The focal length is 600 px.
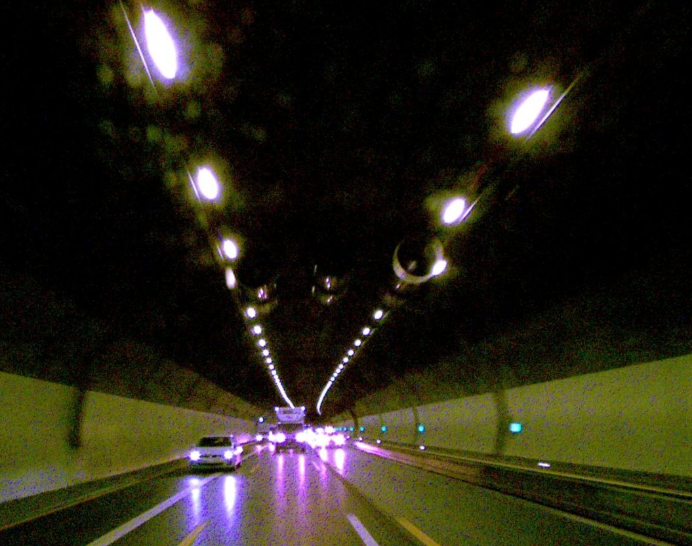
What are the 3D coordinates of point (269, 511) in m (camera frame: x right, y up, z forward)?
(-1.53, -4.68, 11.13)

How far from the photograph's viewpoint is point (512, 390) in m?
27.6

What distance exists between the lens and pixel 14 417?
1340cm

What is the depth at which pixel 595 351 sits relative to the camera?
19965mm

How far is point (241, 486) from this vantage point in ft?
53.3

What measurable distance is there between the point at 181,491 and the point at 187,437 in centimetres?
2158

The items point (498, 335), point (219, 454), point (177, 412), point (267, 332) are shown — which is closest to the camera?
point (219, 454)

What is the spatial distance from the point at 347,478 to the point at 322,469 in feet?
12.4

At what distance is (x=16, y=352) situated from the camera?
13.0 metres

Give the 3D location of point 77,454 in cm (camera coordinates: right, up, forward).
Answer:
(-837, -544, 1713)

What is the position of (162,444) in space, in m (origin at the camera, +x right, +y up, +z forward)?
(-9.36, -8.39, 28.46)

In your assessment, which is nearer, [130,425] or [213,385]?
[130,425]

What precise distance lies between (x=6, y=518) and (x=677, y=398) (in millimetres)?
16460

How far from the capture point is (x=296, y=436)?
4037 centimetres

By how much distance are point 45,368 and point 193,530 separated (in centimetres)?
790

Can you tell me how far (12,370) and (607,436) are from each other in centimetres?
1738

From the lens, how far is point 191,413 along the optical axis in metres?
36.5

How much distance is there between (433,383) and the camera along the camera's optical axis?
135 feet

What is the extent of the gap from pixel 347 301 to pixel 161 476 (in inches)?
588

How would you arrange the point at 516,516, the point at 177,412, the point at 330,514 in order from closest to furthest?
1. the point at 516,516
2. the point at 330,514
3. the point at 177,412

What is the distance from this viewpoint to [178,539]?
832 cm

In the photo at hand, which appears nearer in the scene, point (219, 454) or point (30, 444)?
point (30, 444)

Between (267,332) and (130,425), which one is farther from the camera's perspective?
(267,332)
